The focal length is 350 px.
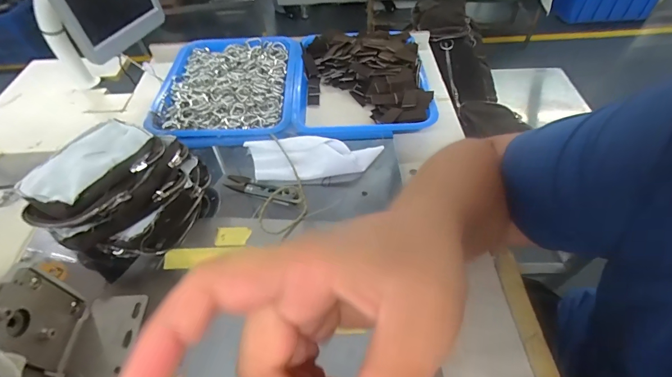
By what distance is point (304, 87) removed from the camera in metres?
0.61

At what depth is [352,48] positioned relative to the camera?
64.0 centimetres

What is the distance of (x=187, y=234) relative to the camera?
41.6 cm

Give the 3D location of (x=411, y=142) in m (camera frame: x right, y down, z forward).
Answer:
(0.114, -0.069, 0.532)

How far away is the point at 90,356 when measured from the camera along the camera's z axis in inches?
11.88

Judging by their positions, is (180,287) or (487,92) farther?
(487,92)

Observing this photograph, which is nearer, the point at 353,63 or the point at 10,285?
the point at 10,285

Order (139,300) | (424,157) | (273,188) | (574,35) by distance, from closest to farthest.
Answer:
1. (139,300)
2. (273,188)
3. (424,157)
4. (574,35)

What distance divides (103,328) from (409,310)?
1.012 ft

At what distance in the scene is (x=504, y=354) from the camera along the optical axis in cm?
34.9

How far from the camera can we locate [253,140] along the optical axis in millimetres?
517

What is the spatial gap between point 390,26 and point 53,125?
1.85 metres

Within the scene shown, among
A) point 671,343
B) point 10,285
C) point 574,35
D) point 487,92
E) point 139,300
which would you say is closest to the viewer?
point 671,343

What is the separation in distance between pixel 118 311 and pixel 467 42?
2.573 feet

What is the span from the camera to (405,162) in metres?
0.51

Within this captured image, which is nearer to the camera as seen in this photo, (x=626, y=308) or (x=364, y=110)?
(x=626, y=308)

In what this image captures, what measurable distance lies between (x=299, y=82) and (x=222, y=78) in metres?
0.13

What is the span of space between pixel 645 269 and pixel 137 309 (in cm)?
40.5

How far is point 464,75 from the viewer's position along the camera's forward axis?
31.07 inches

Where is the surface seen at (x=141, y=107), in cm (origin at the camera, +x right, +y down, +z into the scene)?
(-33.7, -14.1, 61.1)

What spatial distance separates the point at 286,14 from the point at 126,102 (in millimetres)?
2112

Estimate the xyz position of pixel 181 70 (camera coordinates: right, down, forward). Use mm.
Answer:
(-277, -211, 630)

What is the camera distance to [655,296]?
0.23 m
